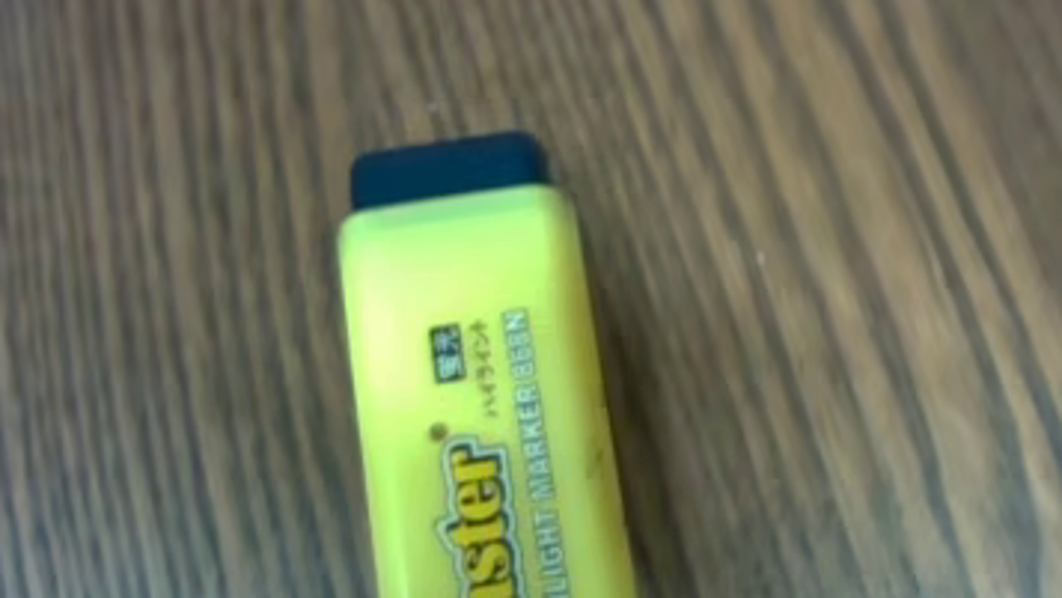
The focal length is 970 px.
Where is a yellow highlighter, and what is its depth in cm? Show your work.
Pixel: (501, 551)
Edge pixels: (378, 578), (626, 547)
Size in the image = √((626 - 378)² + (578 - 547)²) = 250 px
True size ≈ 2.3 cm
Distance from the camera = focal length · true size / size in the image = 970 · 2.3 / 250 = 8.9 cm
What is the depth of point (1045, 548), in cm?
10.6
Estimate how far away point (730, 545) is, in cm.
10.6
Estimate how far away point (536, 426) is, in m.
0.093
